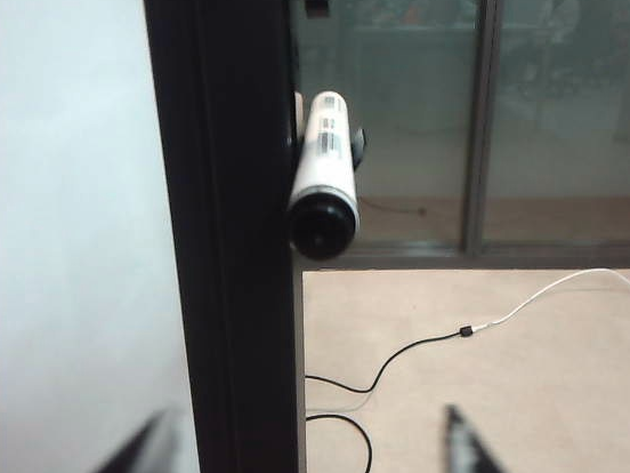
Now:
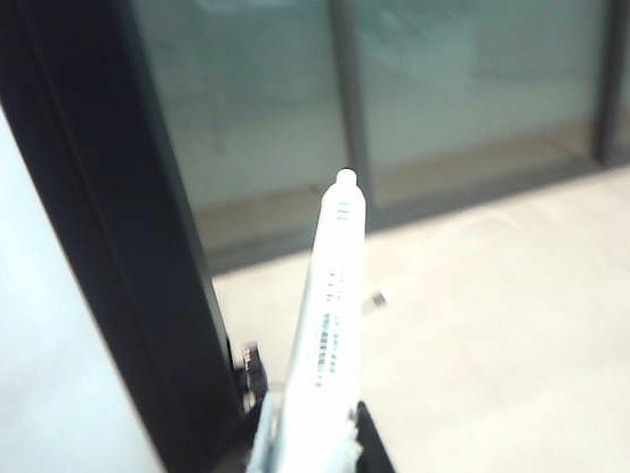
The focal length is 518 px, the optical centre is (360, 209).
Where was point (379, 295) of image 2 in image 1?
[468, 327]
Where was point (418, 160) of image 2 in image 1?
[539, 197]
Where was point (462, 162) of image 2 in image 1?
[589, 210]
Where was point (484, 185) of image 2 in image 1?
[610, 242]
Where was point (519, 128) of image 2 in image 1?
out of view
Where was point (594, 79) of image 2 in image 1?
out of view
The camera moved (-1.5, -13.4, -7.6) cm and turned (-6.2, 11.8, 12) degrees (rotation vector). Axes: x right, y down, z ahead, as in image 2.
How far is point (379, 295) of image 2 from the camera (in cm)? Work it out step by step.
Same point in image 1: (468, 327)
Lens distortion: small
Corrected for the turn = (468, 327) rotated by (6.2, -11.8, -12) degrees = (375, 254)
Shift in y = 254 - 295 = -41 px
Pixels from centre = 254 - 209 = 45 px
Depth = (focal length · move down - pixels from centre · move ahead) / shift = (518 · (-13.4) - 45 · (-7.6)) / (-41) = (-6941.2 - (-342)) / (-41) = -6599.2 / (-41) = 161.0 cm
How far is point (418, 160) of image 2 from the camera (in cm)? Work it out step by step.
Same point in image 1: (539, 197)
Lens distortion: small
Corrected for the turn = (539, 197) rotated by (6.2, -11.8, -12) degrees = (416, 118)
Shift in y = 118 - 160 = -42 px
Pixels from centre = 118 - 209 = -91 px
Depth = (focal length · move down - pixels from centre · move ahead) / shift = (518 · (-13.4) - (-91) · (-7.6)) / (-42) = (-6941.2 - 691.6) / (-42) = -7632.8 / (-42) = 181.7 cm
